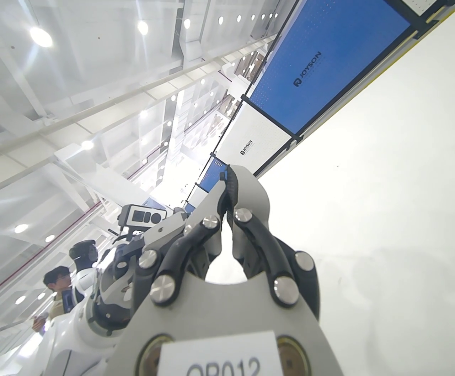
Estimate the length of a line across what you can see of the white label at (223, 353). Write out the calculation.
True span ≈ 3.2 cm
Endpoints: (160, 353), (278, 353)
Span in the image = 278 - 160 = 118 px
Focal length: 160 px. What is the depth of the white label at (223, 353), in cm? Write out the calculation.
Distance from the camera = focal length · true span / span in the image = 160 · 3.2 / 118 = 4.3 cm
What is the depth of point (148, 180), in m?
5.288
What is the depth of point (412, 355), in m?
0.092
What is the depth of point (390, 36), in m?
1.309
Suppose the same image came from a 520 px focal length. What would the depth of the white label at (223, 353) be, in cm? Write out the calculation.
Distance from the camera = focal length · true span / span in the image = 520 · 3.2 / 118 = 14.1 cm
